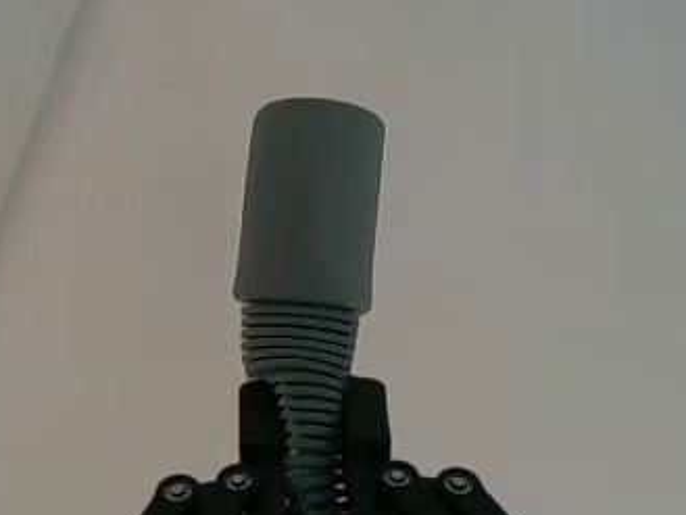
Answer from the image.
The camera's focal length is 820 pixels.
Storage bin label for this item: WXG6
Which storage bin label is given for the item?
The storage bin label is WXG6.
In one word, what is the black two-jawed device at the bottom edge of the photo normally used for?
Gripping
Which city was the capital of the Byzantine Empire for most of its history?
Constantinople
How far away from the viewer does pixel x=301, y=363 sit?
165 millimeters
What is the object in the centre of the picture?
The end of a grey ribbed hose
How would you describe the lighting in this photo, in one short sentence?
The lighting is rather dim and flat.
